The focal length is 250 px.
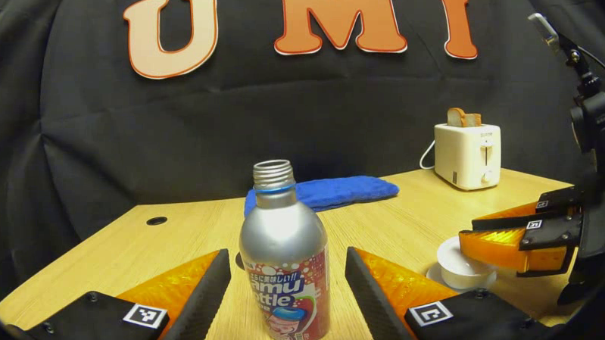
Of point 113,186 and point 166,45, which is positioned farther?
point 113,186

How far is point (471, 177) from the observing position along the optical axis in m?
0.47

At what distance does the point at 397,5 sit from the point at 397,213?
657 millimetres

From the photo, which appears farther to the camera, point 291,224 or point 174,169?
point 174,169

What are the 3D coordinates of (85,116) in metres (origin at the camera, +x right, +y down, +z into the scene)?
(-0.621, -0.160, 0.474)

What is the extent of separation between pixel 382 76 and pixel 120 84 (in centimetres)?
72.8

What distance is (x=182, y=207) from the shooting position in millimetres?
584

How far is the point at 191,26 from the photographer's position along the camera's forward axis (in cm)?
46.6

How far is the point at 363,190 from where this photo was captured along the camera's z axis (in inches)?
20.21

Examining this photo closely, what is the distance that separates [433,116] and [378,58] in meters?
0.25

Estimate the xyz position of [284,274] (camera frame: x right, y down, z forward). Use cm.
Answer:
(-1.0, 7.3, 13.6)

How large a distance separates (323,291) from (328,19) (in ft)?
2.09

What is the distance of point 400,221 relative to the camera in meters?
0.39

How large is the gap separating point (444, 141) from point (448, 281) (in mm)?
496

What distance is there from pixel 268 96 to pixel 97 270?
0.56 metres

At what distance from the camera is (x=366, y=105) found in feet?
2.03

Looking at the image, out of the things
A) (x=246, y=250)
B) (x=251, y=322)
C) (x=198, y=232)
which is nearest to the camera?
(x=246, y=250)

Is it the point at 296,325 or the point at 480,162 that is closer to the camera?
the point at 296,325

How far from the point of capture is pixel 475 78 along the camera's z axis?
541 millimetres

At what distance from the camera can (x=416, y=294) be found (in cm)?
8.9

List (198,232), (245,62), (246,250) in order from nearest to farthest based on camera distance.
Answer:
1. (246,250)
2. (198,232)
3. (245,62)

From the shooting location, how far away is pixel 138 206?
1.965 ft

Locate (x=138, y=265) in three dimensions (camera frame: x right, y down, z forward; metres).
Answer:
(-0.260, 0.185, 0.300)
